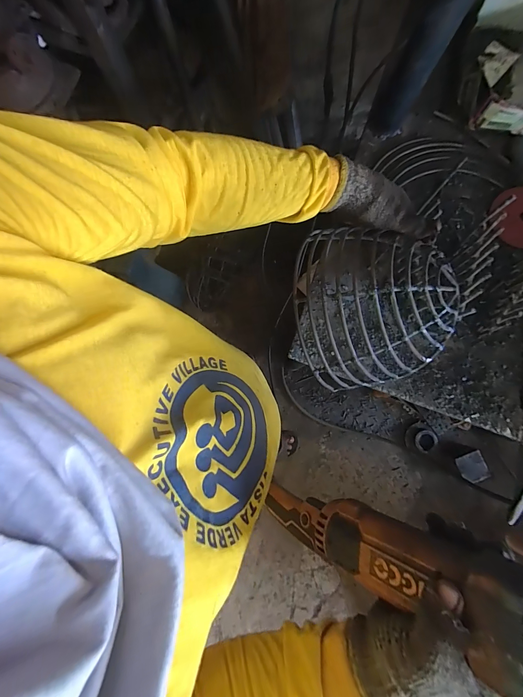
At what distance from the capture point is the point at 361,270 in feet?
1.57

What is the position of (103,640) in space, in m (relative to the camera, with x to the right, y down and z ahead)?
(-0.063, 0.116, 0.140)

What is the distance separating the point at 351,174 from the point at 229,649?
1.688 feet

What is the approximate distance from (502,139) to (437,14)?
0.905 feet

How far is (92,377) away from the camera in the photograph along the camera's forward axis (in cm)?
19.2

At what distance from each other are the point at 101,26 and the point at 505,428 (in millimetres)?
1041

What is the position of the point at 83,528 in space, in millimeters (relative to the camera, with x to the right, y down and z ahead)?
(-78, 77, 148)

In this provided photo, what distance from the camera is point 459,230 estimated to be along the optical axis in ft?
1.60

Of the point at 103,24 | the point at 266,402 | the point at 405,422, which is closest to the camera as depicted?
the point at 266,402

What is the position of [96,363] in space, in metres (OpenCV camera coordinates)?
(-0.102, 0.007, 0.197)

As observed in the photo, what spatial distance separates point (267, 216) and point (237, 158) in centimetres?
8.1

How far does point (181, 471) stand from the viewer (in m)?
0.26

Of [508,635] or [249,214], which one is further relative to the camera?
[249,214]

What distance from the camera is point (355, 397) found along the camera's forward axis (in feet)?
4.32

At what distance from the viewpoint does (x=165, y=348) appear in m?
0.29

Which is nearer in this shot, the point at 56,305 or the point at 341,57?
the point at 56,305

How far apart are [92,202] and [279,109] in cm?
97.6

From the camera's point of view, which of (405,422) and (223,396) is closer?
(223,396)

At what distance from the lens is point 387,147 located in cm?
50.0

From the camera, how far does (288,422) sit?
133.1 cm

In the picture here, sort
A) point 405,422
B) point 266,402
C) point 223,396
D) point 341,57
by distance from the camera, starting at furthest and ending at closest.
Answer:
1. point 405,422
2. point 341,57
3. point 266,402
4. point 223,396

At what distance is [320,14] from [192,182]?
91.0cm

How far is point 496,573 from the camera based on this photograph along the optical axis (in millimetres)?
236
